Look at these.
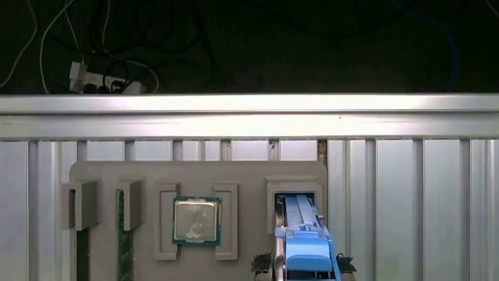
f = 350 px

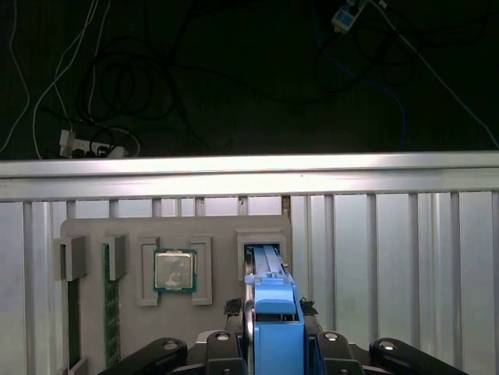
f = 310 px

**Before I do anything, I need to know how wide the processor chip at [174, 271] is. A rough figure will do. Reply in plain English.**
Approximately 0.04 m.

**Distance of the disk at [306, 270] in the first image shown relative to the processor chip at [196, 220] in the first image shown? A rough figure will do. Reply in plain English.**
Around 0.15 m, point to point.

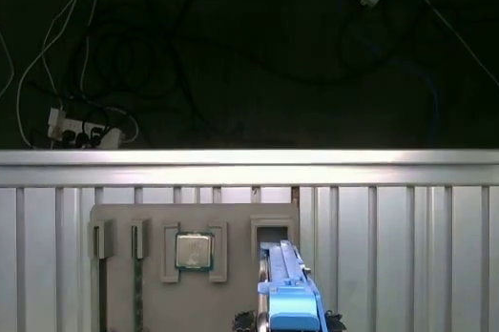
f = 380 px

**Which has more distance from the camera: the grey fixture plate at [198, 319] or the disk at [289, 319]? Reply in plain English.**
The grey fixture plate is further away.

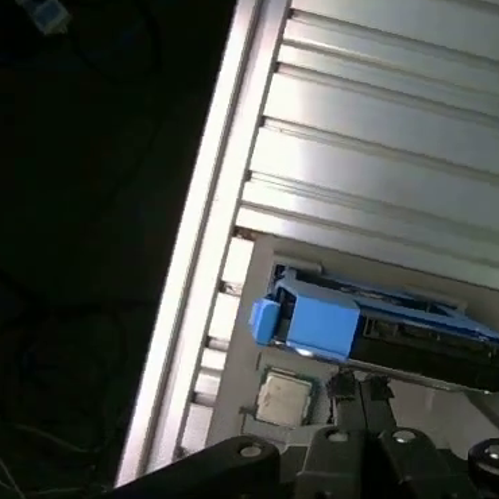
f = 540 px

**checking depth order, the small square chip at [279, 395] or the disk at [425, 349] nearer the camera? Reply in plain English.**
It's the disk.

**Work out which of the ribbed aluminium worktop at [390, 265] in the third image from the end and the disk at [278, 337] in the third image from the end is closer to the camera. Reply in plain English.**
Should be the disk.

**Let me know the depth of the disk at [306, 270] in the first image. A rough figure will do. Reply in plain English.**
It's 0.14 m away.

